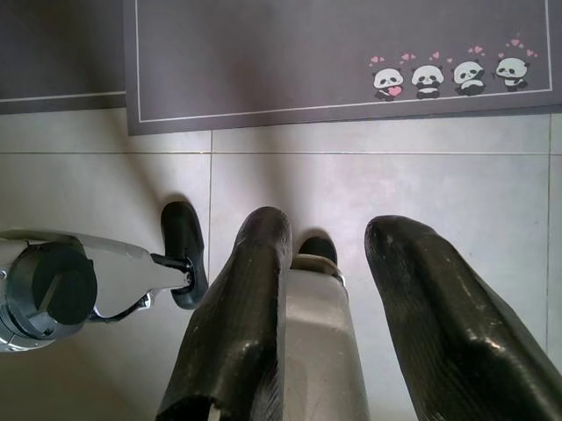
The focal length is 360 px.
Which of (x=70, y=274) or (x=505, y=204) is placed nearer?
(x=70, y=274)

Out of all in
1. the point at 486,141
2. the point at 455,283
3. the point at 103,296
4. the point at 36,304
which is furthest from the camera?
the point at 486,141

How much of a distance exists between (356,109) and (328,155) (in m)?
0.09

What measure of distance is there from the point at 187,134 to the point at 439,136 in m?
0.45

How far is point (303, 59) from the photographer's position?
61.8 centimetres

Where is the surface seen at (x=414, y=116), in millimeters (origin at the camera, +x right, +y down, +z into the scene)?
(226, -149, 598)

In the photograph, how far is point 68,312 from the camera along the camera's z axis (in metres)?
0.31

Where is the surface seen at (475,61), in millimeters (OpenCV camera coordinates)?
(320, -234, 580)

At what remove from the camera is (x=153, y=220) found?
2.181ft

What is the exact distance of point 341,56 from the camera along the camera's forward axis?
0.61m

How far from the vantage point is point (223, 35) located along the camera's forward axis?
2.083 ft

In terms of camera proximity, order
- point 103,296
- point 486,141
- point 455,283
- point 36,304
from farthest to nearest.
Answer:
point 486,141, point 103,296, point 36,304, point 455,283

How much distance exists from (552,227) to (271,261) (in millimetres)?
678

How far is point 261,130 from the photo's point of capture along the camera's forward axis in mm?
636

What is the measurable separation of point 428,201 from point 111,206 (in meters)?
0.58

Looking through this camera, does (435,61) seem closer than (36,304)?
No

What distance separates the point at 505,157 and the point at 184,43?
0.59 metres

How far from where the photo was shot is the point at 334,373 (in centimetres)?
13.5

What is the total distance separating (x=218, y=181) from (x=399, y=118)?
13.26 inches

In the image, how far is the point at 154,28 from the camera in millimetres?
652

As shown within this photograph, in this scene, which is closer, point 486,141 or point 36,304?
point 36,304

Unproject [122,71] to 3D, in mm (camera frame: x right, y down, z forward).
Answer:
(-301, -250, 663)

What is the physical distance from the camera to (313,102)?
2.029 ft
